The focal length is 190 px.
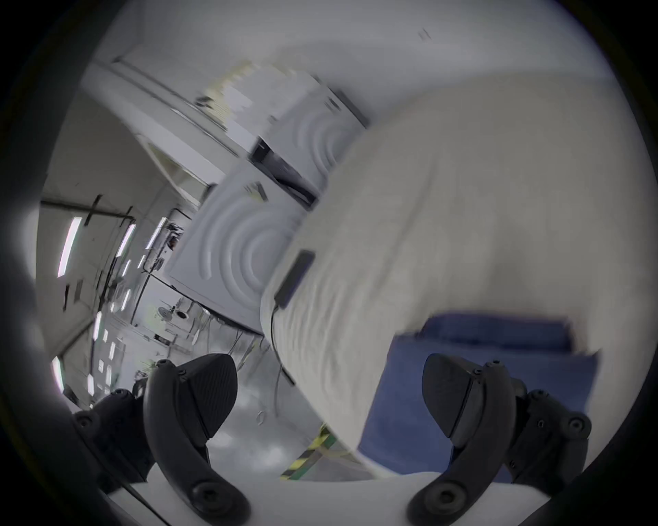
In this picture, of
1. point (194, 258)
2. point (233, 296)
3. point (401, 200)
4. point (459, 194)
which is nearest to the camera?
point (459, 194)

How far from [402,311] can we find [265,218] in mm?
625

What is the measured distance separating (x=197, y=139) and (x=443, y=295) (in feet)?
6.185

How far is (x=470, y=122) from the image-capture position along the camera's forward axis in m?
0.293

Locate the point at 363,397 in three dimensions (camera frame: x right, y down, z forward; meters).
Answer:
(0.047, 0.183, 0.223)

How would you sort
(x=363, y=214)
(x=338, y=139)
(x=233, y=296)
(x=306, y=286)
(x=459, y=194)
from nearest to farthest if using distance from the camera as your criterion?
(x=459, y=194) < (x=363, y=214) < (x=306, y=286) < (x=233, y=296) < (x=338, y=139)

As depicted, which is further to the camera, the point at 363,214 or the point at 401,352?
the point at 363,214

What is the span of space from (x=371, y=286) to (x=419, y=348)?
0.159 meters

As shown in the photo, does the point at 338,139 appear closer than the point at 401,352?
No

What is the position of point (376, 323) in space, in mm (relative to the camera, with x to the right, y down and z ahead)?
(69, 89, 277)

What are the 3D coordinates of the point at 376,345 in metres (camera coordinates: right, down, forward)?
(0.066, 0.116, 0.256)

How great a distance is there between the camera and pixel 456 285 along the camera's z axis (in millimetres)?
210

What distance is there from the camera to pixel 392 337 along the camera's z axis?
0.244 meters

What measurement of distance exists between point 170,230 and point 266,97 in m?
2.511

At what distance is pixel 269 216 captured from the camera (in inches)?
28.44

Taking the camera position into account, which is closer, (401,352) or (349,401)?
(401,352)

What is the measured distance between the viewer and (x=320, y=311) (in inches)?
15.28

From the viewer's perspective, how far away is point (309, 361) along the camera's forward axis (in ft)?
1.136

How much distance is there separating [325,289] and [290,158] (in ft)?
2.052

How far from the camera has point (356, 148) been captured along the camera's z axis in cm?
70.8

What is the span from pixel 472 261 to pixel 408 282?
97 mm

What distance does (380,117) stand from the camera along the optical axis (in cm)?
73.0

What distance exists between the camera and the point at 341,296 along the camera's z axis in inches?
14.28
